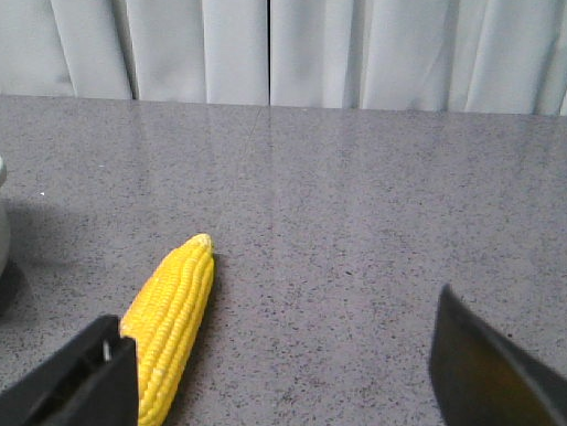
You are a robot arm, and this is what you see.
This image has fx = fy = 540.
Depth of the point at <265, 294> from the viewer?
about 0.433 m

Depth of the point at <431, 121> from the viewer?
about 0.709 m

Depth of the point at <3, 289> from the viewer?
about 0.436 m

Depth of the point at <410, 306> from the viewer?
about 0.422 m

